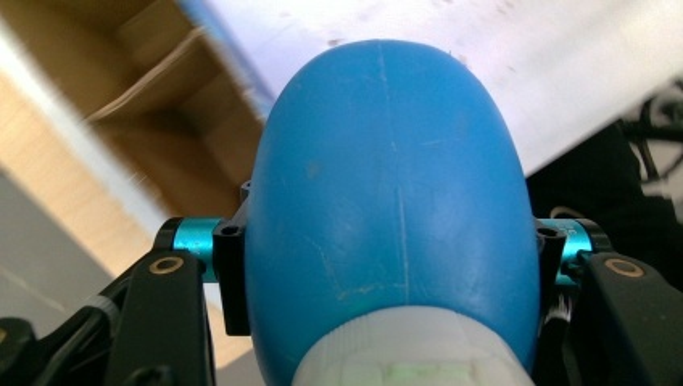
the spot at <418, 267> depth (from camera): 6.4 cm
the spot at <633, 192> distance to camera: 52.6 cm
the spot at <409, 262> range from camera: 6.5 cm
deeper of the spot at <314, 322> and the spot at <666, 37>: the spot at <666, 37>
